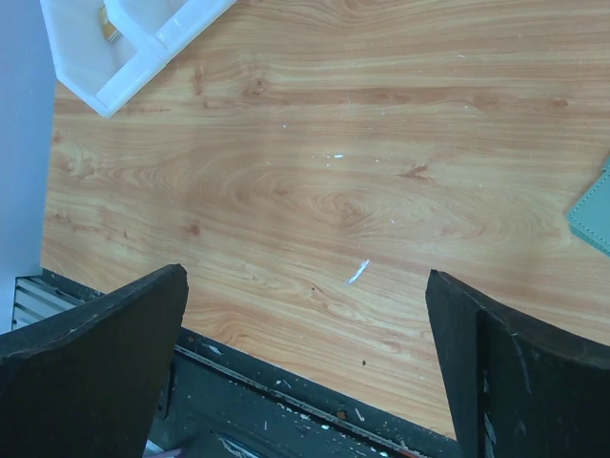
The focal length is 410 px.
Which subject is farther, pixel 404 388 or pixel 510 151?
pixel 404 388

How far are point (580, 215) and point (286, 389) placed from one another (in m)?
0.300

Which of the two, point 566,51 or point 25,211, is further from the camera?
point 25,211

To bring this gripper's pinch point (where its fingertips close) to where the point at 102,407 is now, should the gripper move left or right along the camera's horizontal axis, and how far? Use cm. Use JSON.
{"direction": "left", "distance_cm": 4.7}

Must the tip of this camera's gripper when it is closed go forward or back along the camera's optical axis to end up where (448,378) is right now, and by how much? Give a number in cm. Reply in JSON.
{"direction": "back", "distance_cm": 2.9}

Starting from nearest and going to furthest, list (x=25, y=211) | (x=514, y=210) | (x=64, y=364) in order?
(x=64, y=364), (x=514, y=210), (x=25, y=211)

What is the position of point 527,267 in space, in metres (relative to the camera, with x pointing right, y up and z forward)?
(0.160, -0.028, 0.285)

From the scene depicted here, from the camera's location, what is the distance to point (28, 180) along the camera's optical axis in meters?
0.685

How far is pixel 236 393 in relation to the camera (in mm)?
437

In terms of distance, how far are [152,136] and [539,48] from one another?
0.429m

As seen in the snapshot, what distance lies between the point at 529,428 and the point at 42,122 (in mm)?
800

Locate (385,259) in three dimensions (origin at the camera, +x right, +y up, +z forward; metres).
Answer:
(0.069, -0.025, 0.346)

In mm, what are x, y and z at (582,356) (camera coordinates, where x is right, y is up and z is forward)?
(48, -22, 68)

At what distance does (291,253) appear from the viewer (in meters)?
0.399

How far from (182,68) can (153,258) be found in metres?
0.231

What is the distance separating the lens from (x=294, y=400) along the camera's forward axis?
402 millimetres

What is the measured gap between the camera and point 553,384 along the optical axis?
0.214ft

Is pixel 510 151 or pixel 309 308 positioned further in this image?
pixel 309 308

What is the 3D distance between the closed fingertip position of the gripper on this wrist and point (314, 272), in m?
0.236

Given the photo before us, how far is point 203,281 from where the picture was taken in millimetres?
465

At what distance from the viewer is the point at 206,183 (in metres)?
0.463

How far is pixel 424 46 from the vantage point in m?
0.328

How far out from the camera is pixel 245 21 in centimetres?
43.4

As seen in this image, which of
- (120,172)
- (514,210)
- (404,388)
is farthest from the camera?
(120,172)

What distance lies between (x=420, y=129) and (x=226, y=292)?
261 mm

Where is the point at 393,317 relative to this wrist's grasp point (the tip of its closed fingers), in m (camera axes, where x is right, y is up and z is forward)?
(0.074, -0.057, 0.191)

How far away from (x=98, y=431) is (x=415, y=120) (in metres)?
0.306
